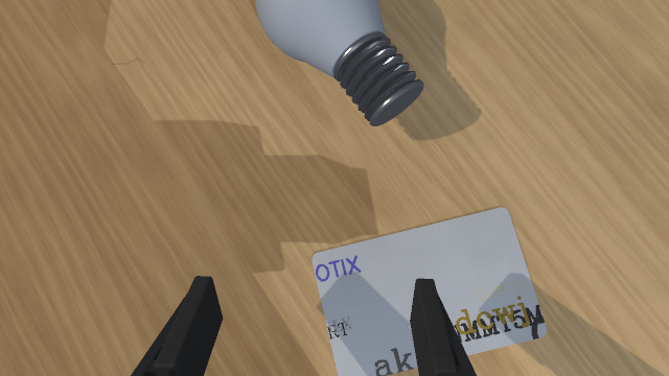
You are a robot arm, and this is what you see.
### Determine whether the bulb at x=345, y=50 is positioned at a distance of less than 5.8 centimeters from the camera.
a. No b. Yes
a.

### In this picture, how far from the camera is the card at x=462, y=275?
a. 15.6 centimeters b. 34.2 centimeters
a.

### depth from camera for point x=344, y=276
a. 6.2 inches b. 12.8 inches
a.

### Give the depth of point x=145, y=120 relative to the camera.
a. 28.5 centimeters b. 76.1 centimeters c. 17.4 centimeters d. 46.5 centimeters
c.

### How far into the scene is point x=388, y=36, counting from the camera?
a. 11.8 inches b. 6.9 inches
b.

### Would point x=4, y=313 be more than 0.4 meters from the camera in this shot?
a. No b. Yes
a.

